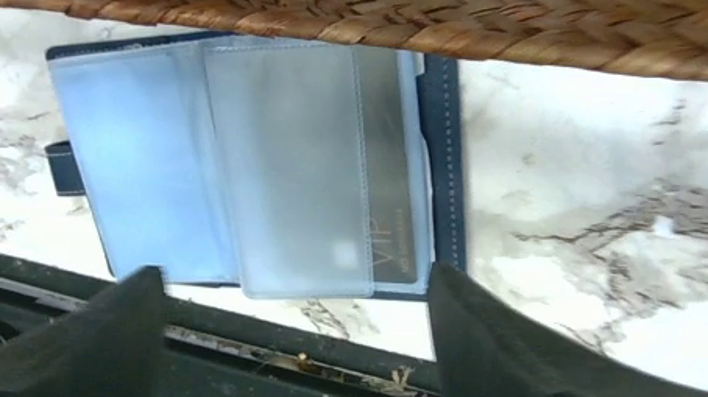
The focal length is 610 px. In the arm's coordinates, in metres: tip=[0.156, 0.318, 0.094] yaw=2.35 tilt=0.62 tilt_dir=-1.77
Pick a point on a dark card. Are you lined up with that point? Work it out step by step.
Dark card: pixel (387, 173)
Where the gripper would land if lowered straight down: (380, 186)
Error right in the picture ≈ 0.002 m
Error up in the picture ≈ 0.005 m
Picture right, in the arm's axes = (cos(yaw), sin(yaw)) = (cos(2.35), sin(2.35)) = (-0.703, 0.711)
Picture up, in the arm's axes = (-sin(yaw), cos(yaw)) = (-0.711, -0.703)
Move = error right * picture right + error up * picture up = 0.002 * (-0.703, 0.711) + 0.005 * (-0.711, -0.703) = (-0.005, -0.002) m
New position = tip + move = (0.156, 0.318) + (-0.005, -0.002) = (0.151, 0.316) m
Length of the move = sqrt((-0.005)^2 + (-0.002)^2) = 0.005 m
Lined up (within 0.02 m)? 0.005 < 0.02, so yes
